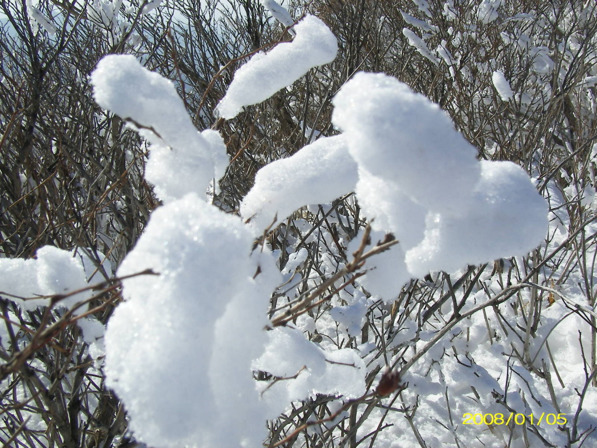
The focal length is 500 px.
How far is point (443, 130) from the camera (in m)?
0.322
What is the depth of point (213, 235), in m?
0.339
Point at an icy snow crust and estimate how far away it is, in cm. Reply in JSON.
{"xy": [279, 67], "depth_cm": 50.1}
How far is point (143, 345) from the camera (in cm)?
32.1
